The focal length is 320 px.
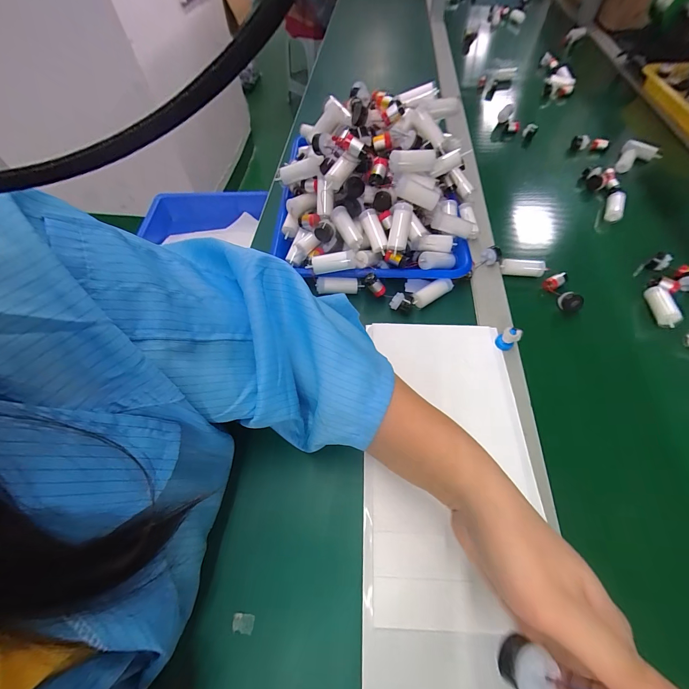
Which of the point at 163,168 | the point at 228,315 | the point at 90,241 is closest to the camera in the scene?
the point at 90,241

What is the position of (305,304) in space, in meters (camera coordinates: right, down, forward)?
(-0.033, -0.034, 0.273)

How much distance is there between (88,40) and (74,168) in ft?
4.309

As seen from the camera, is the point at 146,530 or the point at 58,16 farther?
the point at 58,16

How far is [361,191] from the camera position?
1.242 ft

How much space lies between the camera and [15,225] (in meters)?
0.143

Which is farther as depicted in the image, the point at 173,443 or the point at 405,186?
the point at 405,186

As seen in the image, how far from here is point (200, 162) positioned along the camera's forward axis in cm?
128.1

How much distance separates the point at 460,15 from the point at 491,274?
1296 millimetres

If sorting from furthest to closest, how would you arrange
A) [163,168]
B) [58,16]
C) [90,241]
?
[163,168]
[58,16]
[90,241]

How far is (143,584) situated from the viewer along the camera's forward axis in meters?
0.184

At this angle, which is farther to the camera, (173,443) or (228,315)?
(228,315)

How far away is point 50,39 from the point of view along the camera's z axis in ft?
3.036

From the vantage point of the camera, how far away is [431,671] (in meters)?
0.221

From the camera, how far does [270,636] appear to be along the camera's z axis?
275mm

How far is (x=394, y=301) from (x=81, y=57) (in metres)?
1.280

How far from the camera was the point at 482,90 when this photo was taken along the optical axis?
0.732 m

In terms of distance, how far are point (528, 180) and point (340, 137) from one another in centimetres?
106.6

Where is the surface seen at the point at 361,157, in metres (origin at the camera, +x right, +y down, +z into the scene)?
(0.019, -0.200, 0.341)

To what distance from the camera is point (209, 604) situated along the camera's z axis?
242mm

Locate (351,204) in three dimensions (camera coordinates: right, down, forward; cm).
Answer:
(0.9, -16.6, 38.0)

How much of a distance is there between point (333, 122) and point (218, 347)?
32.0 centimetres

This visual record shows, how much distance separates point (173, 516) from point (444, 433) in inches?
7.31
